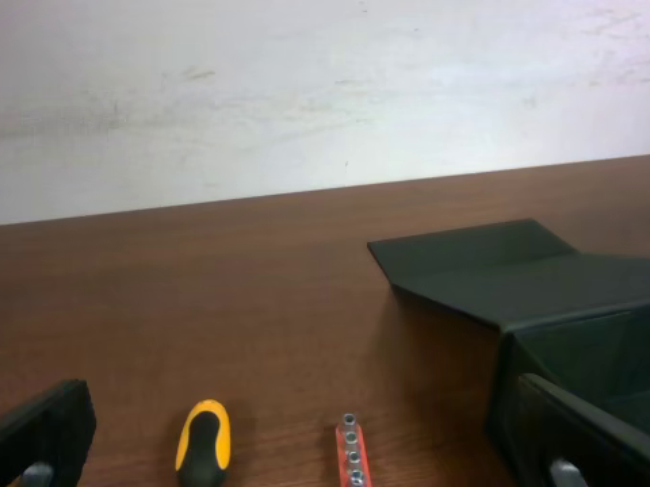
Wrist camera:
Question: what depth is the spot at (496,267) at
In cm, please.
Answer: 44.3 cm, roughly.

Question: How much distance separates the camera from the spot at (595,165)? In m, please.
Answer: I'd say 0.671 m.

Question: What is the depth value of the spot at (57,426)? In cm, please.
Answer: 7.9 cm.

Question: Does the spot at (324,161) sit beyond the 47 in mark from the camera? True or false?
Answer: False

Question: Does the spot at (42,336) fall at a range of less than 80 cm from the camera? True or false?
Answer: True

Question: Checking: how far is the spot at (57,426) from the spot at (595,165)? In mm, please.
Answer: Roughly 760 mm.

